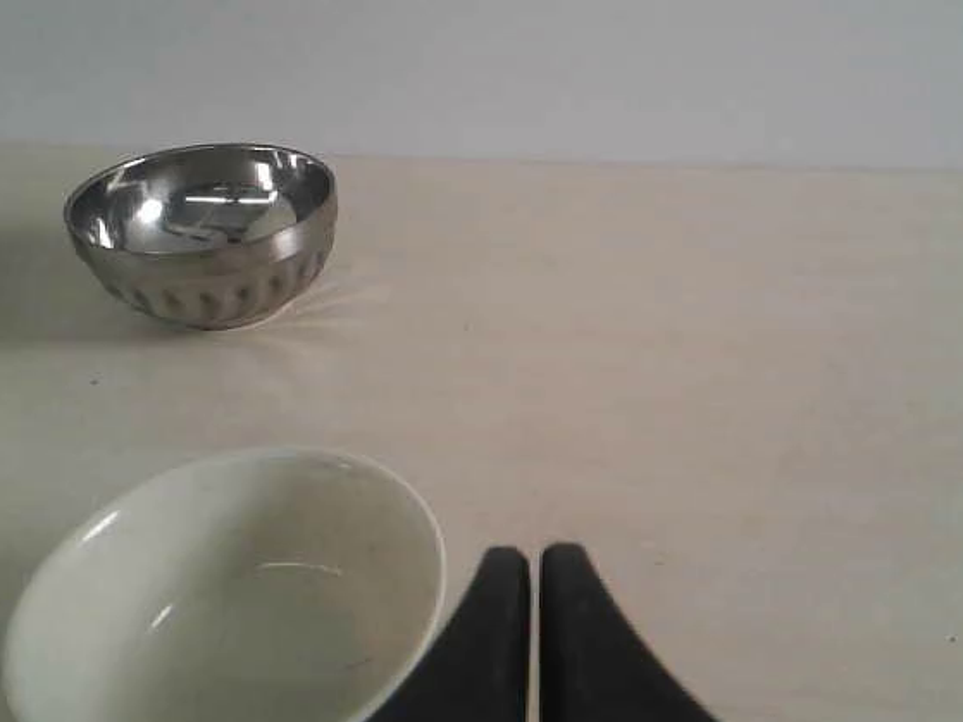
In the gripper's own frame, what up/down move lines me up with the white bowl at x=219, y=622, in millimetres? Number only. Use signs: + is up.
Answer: -117
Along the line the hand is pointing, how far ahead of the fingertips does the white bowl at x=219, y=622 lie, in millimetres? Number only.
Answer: 157
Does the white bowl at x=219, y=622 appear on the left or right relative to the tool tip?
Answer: left
